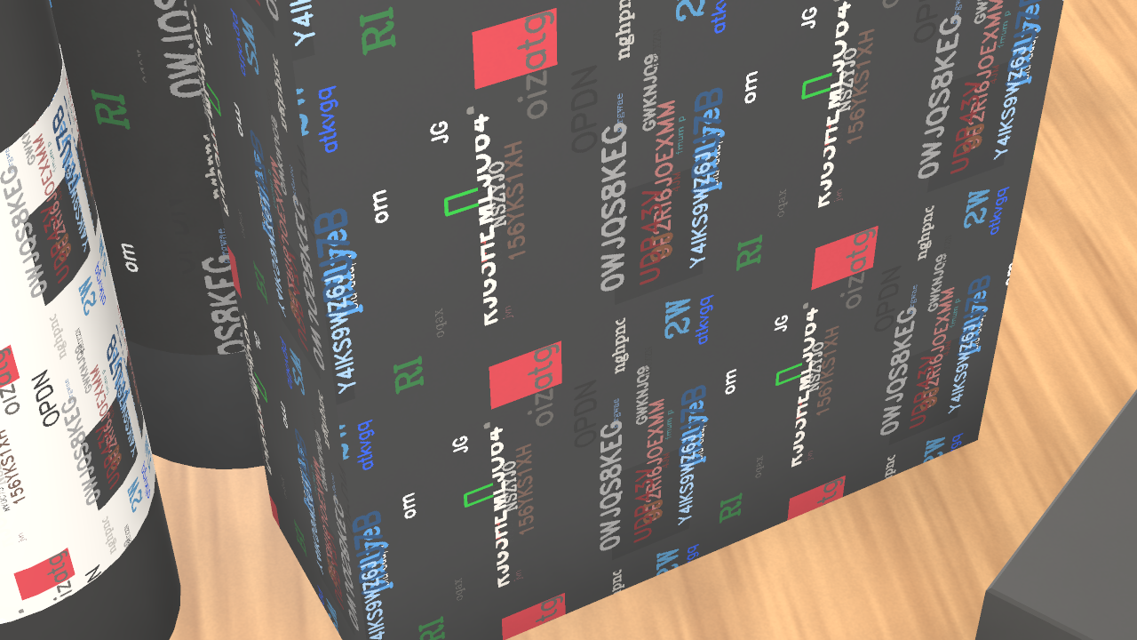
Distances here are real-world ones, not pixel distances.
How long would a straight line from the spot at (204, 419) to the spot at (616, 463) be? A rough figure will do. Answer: Estimated: 115 millimeters.
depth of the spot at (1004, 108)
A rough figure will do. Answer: 402 millimeters.
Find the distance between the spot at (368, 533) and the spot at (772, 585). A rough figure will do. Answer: Around 110 millimeters.
